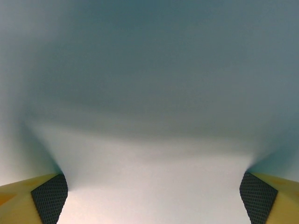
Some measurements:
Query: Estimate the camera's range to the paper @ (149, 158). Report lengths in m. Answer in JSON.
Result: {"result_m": 0.085}
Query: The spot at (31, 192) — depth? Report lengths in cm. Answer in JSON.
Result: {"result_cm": 6.9}
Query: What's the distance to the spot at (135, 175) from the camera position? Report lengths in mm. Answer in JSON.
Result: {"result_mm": 90}
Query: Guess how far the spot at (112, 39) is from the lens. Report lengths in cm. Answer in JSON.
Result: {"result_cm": 6.0}
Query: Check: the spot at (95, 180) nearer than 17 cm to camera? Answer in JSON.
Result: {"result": true}
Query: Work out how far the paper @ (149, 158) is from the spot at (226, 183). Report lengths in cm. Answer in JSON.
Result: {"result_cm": 4.3}
